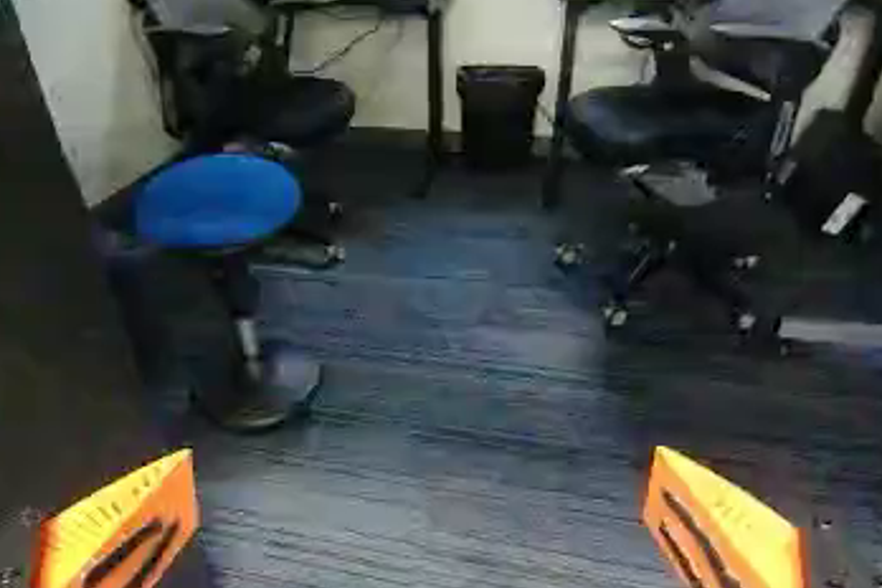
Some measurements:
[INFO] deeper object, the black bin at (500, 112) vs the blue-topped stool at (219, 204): the black bin
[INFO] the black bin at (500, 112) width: 30 centimeters
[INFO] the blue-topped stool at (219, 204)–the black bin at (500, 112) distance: 175 centimeters
